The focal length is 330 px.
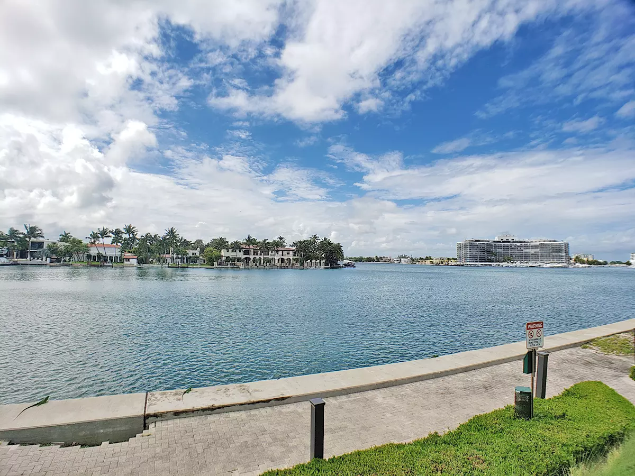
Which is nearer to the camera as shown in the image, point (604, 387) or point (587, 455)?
point (587, 455)

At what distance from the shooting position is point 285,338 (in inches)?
765

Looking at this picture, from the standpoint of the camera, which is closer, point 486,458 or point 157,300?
point 486,458

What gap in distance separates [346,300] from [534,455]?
34.6 m

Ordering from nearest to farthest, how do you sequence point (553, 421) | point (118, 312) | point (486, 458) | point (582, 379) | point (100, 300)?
point (486, 458), point (553, 421), point (582, 379), point (118, 312), point (100, 300)

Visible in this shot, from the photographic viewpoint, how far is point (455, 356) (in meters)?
11.6

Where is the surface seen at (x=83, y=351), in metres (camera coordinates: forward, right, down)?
(16.16, -11.32, 5.53)

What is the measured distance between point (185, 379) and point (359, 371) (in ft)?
23.6

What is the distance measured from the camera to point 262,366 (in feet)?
47.0

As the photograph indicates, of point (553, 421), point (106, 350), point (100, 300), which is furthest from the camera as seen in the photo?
point (100, 300)

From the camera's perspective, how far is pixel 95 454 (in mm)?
5621

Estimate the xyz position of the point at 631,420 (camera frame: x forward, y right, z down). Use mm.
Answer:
(6094, 5739, 3341)

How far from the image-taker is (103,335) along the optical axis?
1967 centimetres

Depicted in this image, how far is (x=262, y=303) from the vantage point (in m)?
35.0

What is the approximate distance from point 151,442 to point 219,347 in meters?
11.7

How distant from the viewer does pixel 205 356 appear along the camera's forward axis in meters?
15.8

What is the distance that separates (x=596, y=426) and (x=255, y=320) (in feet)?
71.4

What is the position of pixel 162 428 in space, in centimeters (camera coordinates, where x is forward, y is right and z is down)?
(650, -302, 371)

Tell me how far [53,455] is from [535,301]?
4684 cm

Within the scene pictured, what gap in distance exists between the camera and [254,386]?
8359mm

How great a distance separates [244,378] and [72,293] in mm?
37644

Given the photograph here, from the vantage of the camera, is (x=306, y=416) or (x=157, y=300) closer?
(x=306, y=416)

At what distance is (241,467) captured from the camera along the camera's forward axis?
5293 mm
